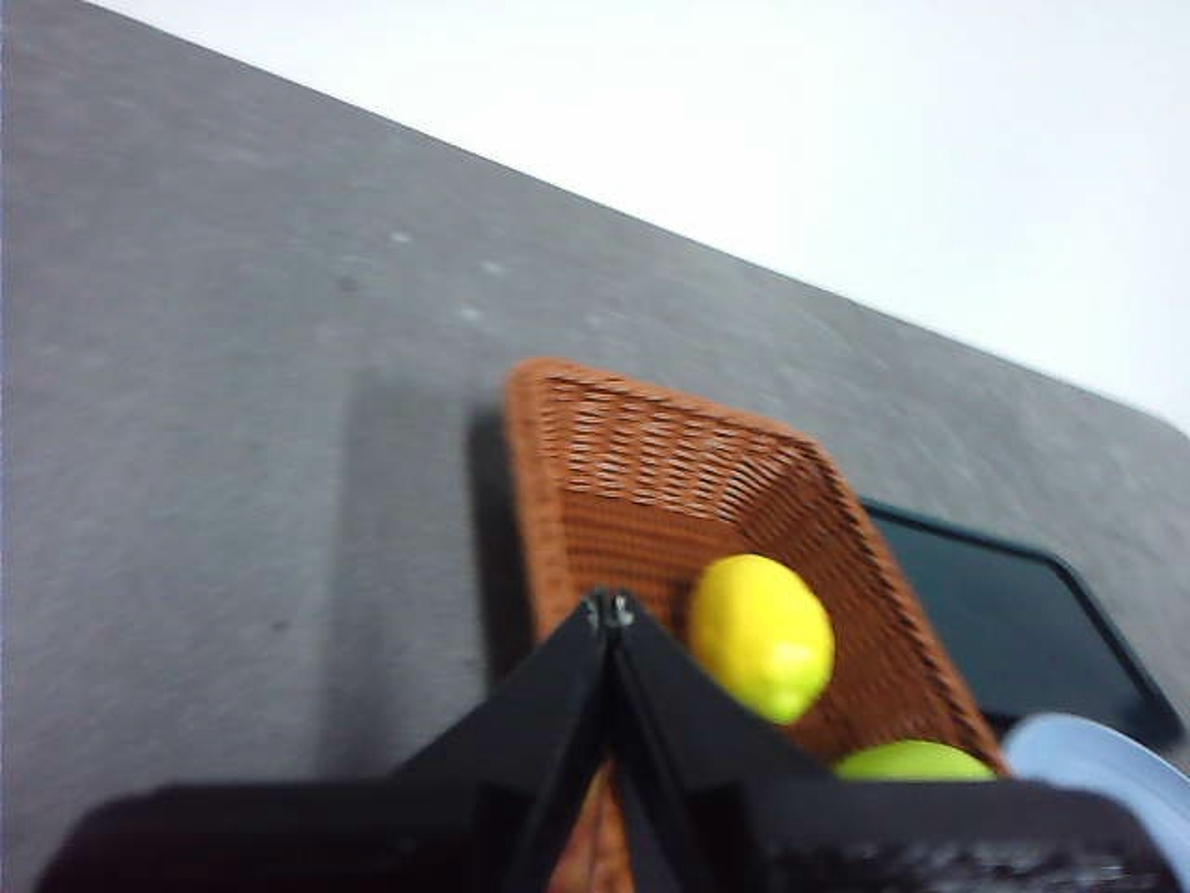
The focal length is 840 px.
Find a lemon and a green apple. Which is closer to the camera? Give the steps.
Lemon: pixel (761, 635), depth ≈ 33.0 cm
Green apple: pixel (912, 763), depth ≈ 29.3 cm
Compare the depths: 29.3 < 33.0
Closer: green apple
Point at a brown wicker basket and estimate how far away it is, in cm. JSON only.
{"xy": [640, 473], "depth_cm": 43.4}
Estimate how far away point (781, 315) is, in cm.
76.3
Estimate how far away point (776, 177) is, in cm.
78.7
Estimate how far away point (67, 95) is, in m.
0.503
